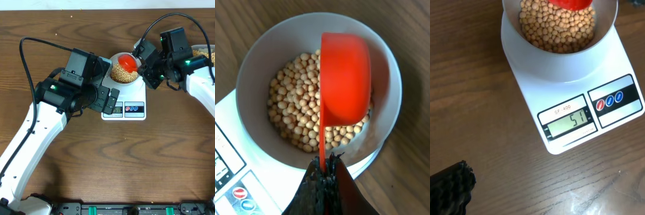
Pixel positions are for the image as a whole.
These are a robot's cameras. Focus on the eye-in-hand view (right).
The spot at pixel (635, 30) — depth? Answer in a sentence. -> Relative to the camera, the spot at pixel (635, 30) sits at a depth of 277 millimetres.
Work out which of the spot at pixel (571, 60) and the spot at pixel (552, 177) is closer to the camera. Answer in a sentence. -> Between the spot at pixel (571, 60) and the spot at pixel (552, 177), the one more in the foreground is the spot at pixel (571, 60).
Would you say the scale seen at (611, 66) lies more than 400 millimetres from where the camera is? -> no
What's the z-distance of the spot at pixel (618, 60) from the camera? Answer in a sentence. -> The depth of the spot at pixel (618, 60) is 253 millimetres.
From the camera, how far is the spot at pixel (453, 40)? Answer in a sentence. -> The distance from the camera to the spot at pixel (453, 40) is 281 millimetres.
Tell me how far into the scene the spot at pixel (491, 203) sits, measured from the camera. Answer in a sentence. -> The distance between the lens and the spot at pixel (491, 203) is 270 millimetres.
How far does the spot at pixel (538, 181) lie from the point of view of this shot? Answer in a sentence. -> The camera is separated from the spot at pixel (538, 181) by 270 millimetres.
